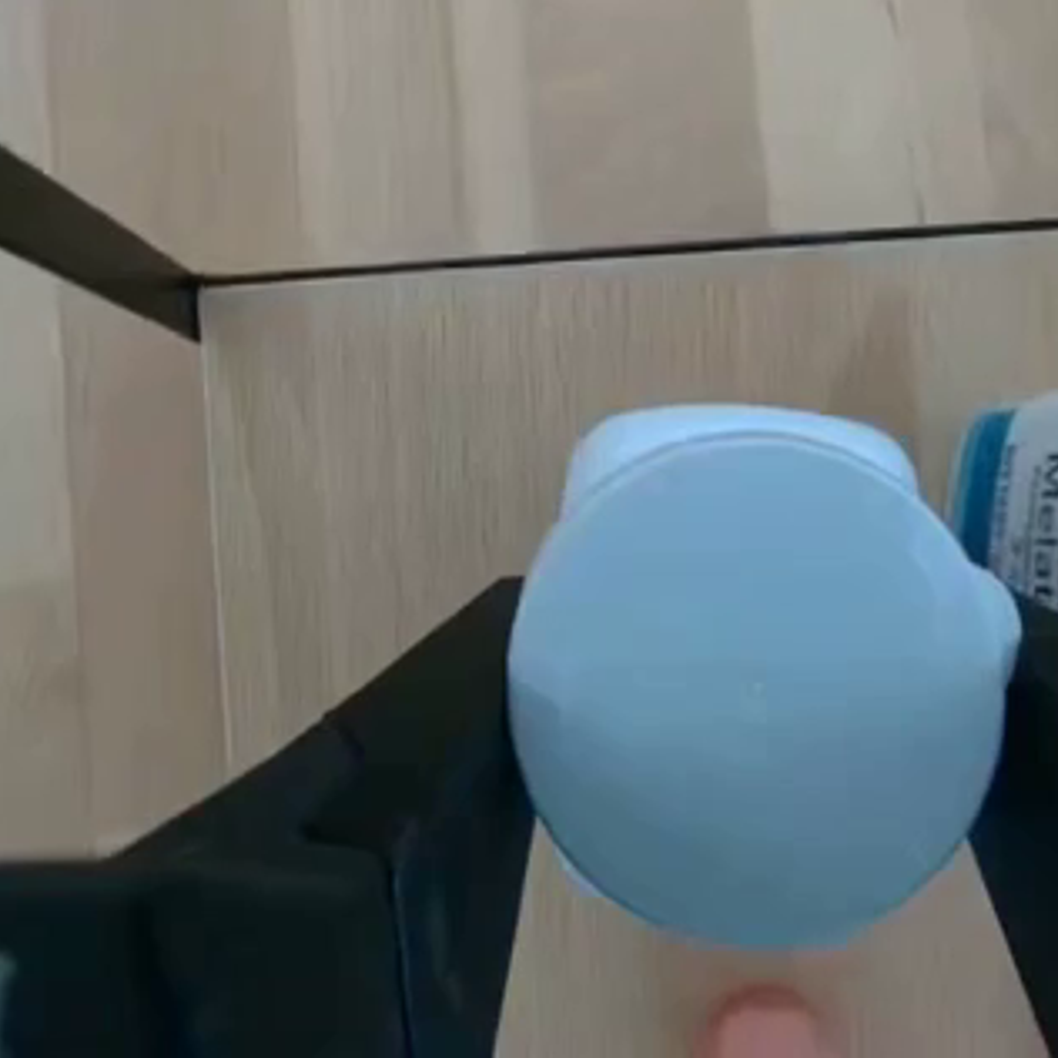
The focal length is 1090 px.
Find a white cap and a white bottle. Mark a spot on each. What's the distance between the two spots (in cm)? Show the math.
White cap: at (570, 758), depth ≈ 8.3 cm
White bottle: at (751, 704), depth ≈ 8.3 cm
Offset across the image ≈ 1.4 cm
Depth offset = 8.3 − 8.3 = 0.0 cm
Straight-line distance = √(offset across the image² + depth offset²) = √(1.4² + 0.0²) = 1.4 cm
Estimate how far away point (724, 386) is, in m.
0.170
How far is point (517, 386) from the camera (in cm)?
16.9
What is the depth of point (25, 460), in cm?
20.8
